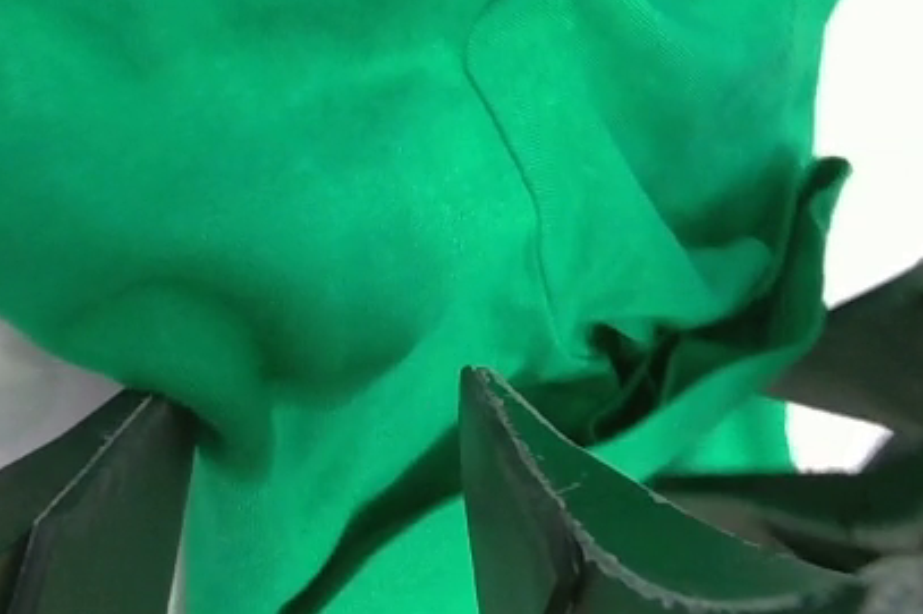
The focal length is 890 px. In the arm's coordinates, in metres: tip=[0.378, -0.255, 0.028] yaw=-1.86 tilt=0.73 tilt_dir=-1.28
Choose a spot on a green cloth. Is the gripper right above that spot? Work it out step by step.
Green cloth: at (320, 48)
Spot straight below the gripper: (320, 378)
Gap right in the picture ≈ 0.007 m
Gap up in the picture ≈ 0.053 m
Picture right, in the arm's axes = (cos(yaw), sin(yaw)) = (cos(-1.86), sin(-1.86)) = (-0.285, -0.958)
Picture up, in the arm's axes = (-sin(yaw), cos(yaw)) = (0.958, -0.285)
Move = gap right × picture right + gap up × picture up = 0.007 × (-0.285, -0.958) + 0.053 × (0.958, -0.285) = (0.049, -0.022) m
Goal = tip + move = (0.378, -0.255) + (0.049, -0.022) = (0.427, -0.277) m
Distance to move = √(0.049² + (-0.022)²) = 0.054 m
Lined up (within 0.02 m)? 0.054 ≥ 0.02, so no
